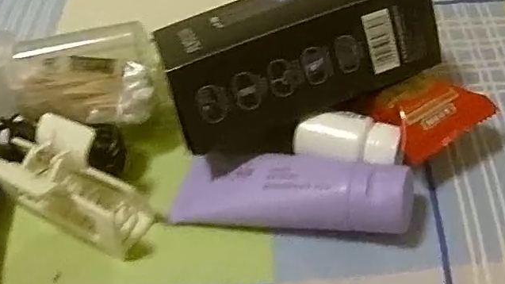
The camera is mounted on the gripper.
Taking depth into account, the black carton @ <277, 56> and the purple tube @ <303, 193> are 2.3 in apart.
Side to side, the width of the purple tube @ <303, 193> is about 1.3 in.
